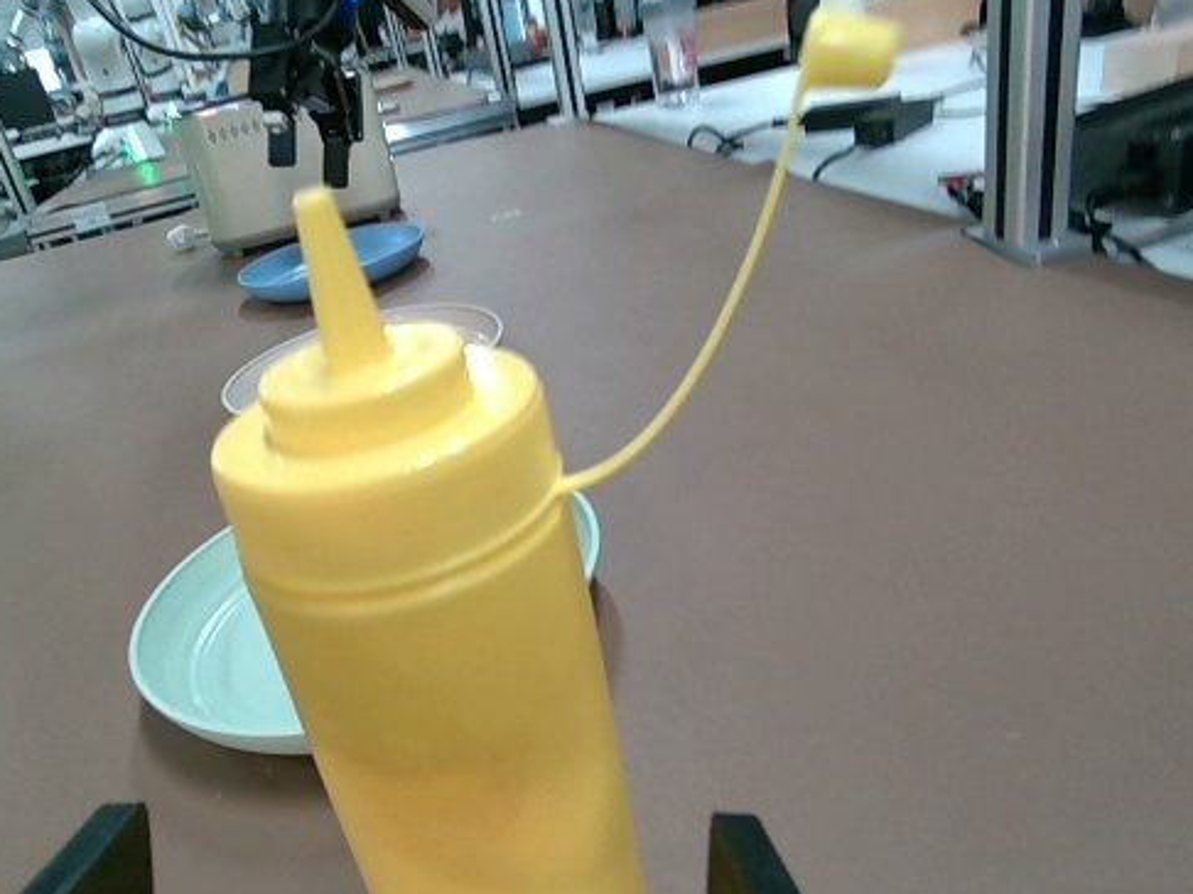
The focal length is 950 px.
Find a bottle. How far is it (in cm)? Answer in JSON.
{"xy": [389, 477], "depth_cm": 14.2}
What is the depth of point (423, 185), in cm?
138.5
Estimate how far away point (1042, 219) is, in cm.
62.8
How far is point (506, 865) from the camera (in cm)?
17.9
